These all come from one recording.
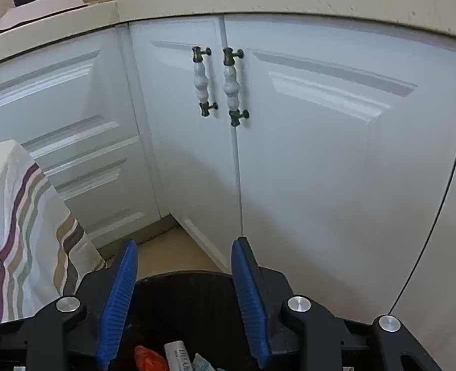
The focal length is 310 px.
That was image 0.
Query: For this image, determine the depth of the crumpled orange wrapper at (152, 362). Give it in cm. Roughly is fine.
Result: 37
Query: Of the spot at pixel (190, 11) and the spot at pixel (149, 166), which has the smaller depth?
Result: spot at pixel (190, 11)
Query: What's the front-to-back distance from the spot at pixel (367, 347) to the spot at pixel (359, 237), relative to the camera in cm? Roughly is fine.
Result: 29
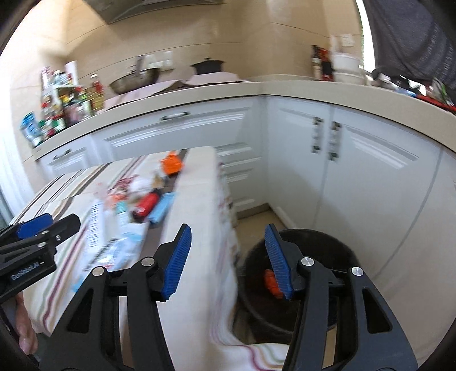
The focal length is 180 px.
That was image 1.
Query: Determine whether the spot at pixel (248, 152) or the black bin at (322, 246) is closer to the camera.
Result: black bin at (322, 246)
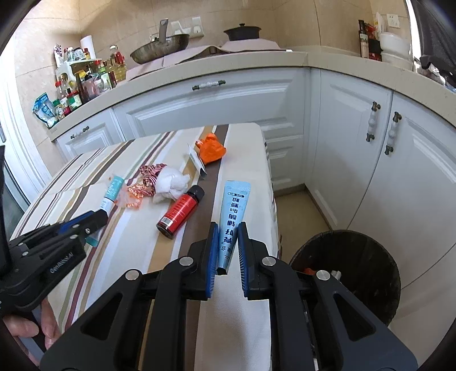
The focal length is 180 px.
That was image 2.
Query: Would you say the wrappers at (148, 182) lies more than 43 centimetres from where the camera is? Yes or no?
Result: No.
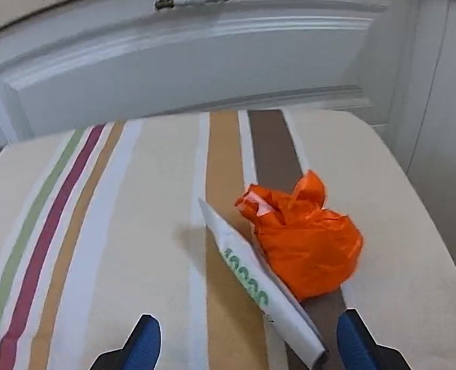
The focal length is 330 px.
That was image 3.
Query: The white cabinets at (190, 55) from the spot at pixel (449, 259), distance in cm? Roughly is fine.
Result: 44
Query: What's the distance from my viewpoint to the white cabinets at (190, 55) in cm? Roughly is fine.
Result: 47
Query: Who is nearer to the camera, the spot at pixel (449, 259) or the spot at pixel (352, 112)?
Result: spot at pixel (449, 259)
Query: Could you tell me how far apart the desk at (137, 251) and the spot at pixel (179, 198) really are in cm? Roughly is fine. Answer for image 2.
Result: 8
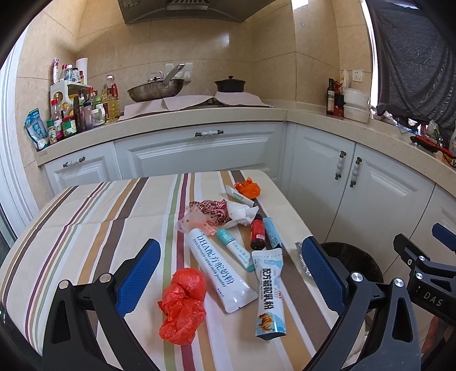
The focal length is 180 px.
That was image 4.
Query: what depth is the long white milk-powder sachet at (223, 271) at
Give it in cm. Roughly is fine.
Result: 21
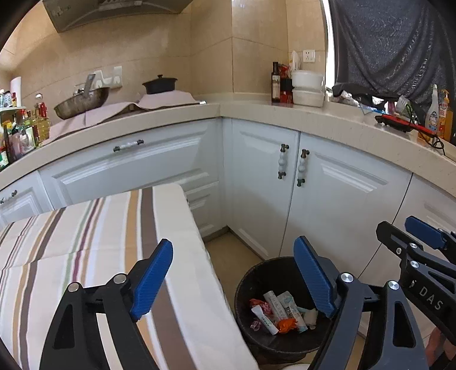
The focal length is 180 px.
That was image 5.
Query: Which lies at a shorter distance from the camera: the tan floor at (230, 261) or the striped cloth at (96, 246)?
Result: striped cloth
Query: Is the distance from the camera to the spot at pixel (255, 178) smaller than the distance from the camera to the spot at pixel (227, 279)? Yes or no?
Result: Yes.
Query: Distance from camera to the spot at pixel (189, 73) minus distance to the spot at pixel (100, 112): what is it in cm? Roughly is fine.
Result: 54
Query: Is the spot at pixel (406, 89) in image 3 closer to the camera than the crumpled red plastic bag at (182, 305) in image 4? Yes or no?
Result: No.
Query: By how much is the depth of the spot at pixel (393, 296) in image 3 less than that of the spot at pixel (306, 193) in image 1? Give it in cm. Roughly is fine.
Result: 52
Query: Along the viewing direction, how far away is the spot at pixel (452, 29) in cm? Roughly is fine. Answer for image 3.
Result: 43
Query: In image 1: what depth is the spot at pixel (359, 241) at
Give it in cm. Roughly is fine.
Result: 40
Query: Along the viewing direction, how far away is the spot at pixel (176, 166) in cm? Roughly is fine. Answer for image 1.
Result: 34
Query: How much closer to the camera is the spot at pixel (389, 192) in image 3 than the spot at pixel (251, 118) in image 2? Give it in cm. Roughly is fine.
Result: 48
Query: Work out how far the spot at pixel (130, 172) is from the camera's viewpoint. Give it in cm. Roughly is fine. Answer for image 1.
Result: 40
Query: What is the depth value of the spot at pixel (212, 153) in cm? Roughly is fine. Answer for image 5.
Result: 83
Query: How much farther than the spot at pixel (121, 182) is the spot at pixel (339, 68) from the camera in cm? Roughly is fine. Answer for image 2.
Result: 19
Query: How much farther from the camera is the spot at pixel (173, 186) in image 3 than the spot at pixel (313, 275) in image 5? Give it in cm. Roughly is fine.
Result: 12
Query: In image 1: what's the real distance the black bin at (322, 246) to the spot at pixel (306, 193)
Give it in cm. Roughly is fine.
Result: 31
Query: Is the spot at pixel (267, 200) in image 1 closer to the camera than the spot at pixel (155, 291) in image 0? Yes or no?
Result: No.
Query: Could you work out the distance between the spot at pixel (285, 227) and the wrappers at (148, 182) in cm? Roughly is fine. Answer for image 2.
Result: 77
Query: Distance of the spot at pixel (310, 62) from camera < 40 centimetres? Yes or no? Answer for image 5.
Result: No.
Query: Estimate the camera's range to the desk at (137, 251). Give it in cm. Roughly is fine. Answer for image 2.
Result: 17
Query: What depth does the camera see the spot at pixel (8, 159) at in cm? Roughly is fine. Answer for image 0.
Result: 34
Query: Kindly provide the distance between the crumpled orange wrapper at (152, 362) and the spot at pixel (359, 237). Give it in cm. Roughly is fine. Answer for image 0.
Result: 32
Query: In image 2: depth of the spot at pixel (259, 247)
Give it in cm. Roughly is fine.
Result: 9
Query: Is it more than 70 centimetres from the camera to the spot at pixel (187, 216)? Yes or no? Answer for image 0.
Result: Yes.
